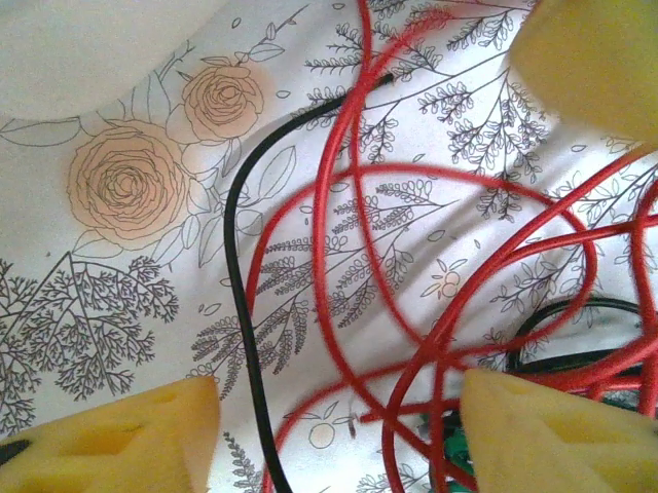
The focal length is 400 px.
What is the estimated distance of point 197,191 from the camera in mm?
132

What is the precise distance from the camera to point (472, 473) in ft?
0.403

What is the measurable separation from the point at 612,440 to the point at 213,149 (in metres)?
0.127

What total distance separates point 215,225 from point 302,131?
0.043m

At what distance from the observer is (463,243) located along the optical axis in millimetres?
136

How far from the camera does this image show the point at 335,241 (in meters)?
0.133

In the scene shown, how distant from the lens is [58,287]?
127 millimetres

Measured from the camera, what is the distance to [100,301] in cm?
12.7

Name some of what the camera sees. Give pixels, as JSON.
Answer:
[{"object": "cables", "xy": [229, 267]}]

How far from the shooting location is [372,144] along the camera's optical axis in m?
0.136

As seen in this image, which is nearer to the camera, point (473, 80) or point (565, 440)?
point (565, 440)

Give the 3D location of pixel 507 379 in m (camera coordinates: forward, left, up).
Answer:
(0.084, -0.037, -0.028)

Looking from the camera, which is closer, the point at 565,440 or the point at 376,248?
the point at 565,440

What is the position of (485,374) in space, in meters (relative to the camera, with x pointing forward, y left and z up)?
(0.086, -0.033, -0.027)

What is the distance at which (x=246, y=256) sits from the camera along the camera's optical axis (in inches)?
5.16

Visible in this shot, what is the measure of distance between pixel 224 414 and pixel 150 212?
0.228ft

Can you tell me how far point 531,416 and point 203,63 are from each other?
0.137 meters
